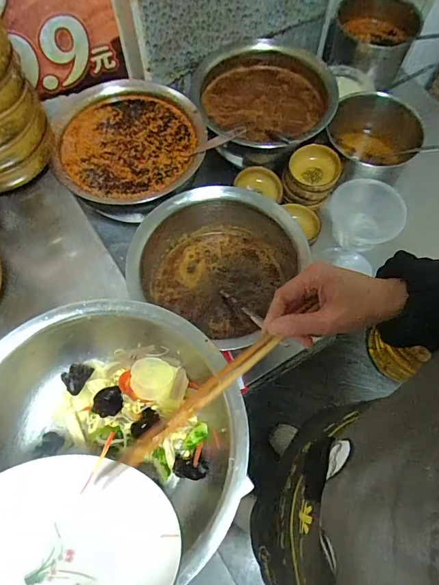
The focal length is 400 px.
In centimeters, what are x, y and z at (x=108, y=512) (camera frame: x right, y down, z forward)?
(-11.2, 22.3, 39.7)

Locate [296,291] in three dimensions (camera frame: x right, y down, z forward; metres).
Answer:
(0.070, -0.001, 0.361)

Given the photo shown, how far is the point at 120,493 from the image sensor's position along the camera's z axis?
16.23 inches

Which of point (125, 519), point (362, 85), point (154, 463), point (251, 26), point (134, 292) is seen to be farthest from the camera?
point (362, 85)

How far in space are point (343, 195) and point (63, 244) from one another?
56.4 centimetres

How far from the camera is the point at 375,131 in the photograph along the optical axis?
90.8 cm

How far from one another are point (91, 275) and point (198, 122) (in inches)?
14.52

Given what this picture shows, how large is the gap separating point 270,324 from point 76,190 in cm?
50.8

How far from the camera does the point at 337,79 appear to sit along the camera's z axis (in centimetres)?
93.0

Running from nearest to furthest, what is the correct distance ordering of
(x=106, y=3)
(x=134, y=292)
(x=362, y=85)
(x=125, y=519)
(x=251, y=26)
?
1. (x=125, y=519)
2. (x=134, y=292)
3. (x=106, y=3)
4. (x=251, y=26)
5. (x=362, y=85)

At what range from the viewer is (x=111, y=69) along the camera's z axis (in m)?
0.810

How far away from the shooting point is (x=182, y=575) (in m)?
0.392

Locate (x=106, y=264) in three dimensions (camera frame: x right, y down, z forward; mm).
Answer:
(-183, -45, 651)

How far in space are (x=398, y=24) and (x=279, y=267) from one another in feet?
2.536

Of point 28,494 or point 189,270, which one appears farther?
point 189,270

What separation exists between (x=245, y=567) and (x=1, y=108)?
4.261ft

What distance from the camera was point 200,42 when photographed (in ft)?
2.697

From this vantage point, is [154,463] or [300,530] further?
[154,463]

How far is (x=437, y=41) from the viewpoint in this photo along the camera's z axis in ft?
3.165

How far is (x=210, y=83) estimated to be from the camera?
89.5 cm

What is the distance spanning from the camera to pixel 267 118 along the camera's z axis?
0.864 metres

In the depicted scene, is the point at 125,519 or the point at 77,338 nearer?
the point at 125,519

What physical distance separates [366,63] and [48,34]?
0.682 metres
